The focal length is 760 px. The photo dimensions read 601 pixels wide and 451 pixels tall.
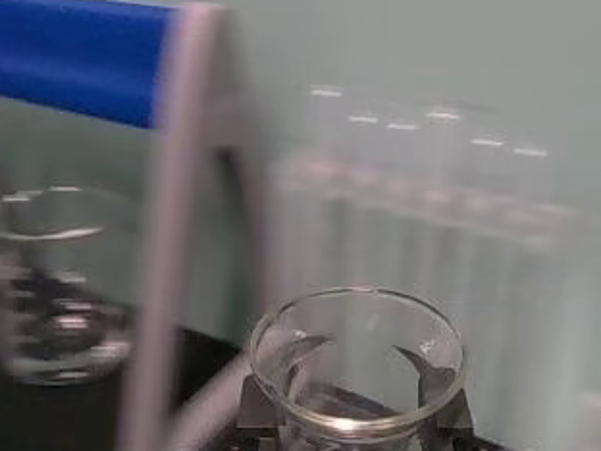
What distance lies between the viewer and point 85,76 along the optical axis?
44.4 centimetres

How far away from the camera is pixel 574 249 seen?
1.404ft

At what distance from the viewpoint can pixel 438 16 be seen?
42.3 centimetres

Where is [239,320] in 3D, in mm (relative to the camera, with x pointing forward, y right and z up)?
(592, -46, -72)

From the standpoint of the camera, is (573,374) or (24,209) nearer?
(573,374)

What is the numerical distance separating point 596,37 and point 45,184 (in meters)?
0.47

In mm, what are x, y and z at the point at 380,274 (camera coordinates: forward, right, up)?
(499, 52, -31)

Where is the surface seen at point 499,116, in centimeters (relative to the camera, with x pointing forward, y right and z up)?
(42.5, 11.3, 6.2)

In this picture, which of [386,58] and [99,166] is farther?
[99,166]

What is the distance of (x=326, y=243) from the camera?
0.46m

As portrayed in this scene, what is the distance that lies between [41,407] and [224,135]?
0.23 meters

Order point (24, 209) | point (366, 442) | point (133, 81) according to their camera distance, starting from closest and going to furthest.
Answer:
point (366, 442)
point (133, 81)
point (24, 209)

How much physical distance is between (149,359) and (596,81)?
28.6 centimetres

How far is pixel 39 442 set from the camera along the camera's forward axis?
0.49m

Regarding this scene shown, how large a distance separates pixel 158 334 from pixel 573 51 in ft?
0.89

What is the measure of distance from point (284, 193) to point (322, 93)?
0.06 meters

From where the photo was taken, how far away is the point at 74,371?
543 millimetres

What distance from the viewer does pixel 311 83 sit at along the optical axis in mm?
485

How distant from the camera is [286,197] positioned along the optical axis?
43.5 cm

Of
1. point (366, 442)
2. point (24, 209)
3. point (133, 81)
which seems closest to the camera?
point (366, 442)

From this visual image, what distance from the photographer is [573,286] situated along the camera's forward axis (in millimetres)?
436

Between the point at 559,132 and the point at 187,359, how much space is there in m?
0.32
